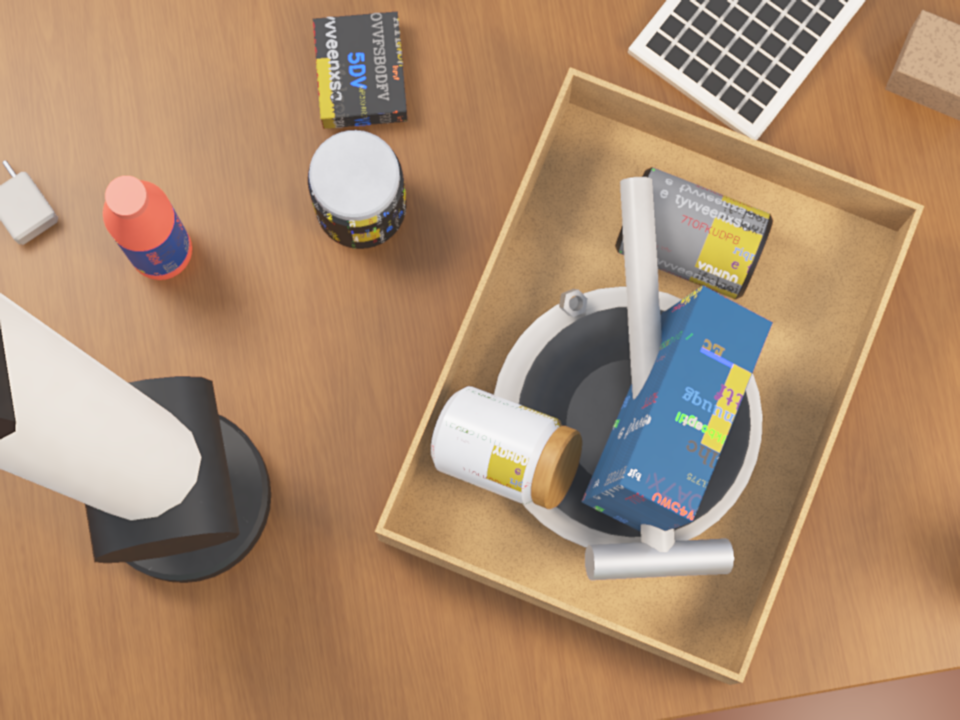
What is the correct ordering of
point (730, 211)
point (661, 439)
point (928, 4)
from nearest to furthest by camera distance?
point (661, 439) < point (730, 211) < point (928, 4)

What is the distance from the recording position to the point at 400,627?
1.582m

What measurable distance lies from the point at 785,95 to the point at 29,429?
83.4 cm

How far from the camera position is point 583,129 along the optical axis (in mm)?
1655

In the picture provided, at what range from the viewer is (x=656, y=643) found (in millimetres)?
1506

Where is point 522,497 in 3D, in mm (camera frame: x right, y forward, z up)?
(32, 1518, -105)

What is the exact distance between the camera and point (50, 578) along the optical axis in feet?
5.211

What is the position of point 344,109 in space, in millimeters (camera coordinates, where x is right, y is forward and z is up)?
(-111, 1631, 205)

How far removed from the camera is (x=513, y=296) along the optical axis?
5.344ft

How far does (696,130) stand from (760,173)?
7.5 cm

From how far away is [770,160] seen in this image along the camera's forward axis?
1.597 m

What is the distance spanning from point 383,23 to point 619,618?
1.713 ft

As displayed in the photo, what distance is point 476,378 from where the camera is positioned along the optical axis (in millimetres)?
1616

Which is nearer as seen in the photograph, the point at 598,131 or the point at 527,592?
the point at 527,592

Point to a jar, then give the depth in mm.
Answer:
[506,448], 1508 mm

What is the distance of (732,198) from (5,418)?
0.897m

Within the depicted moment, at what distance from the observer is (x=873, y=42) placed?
5.489 feet

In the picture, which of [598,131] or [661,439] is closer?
[661,439]
